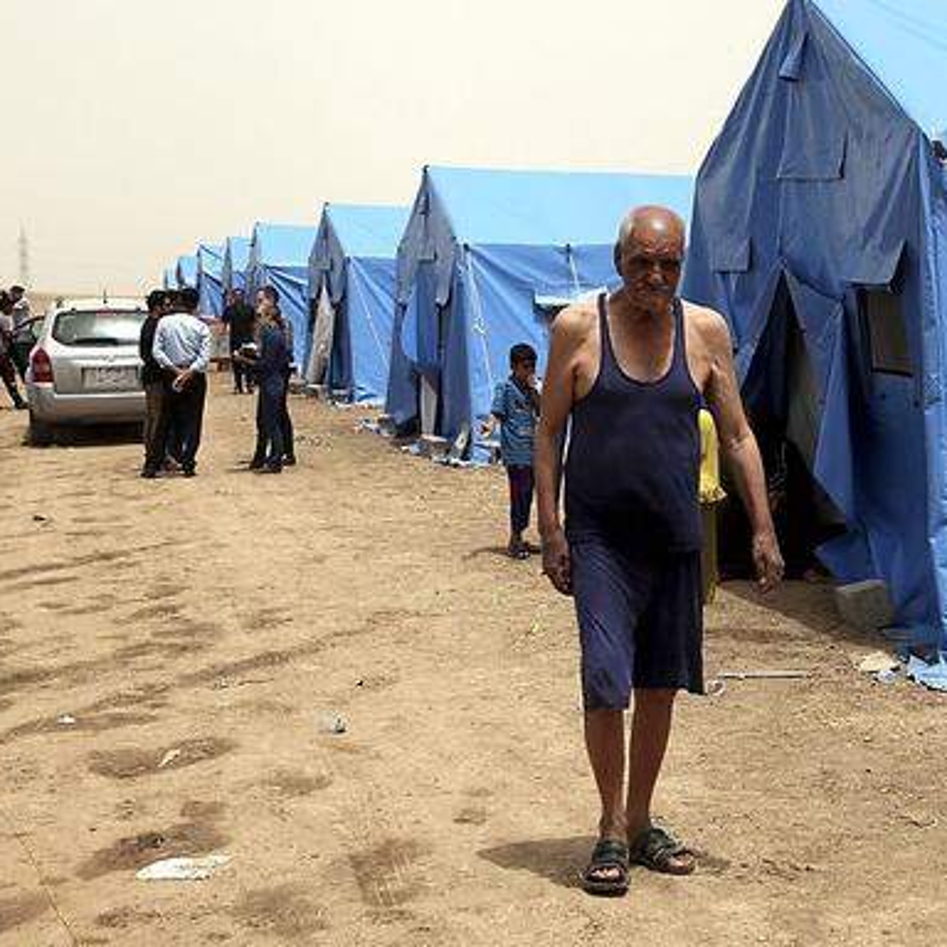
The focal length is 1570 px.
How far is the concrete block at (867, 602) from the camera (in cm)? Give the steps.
Endpoints: (835, 604), (893, 604)
True size ≈ 31.8 cm
Apparent size = 893 - 835 = 58 px
Depth = focal length * true size / apparent size = 1570 * 31.8 / 58 = 860.8 cm
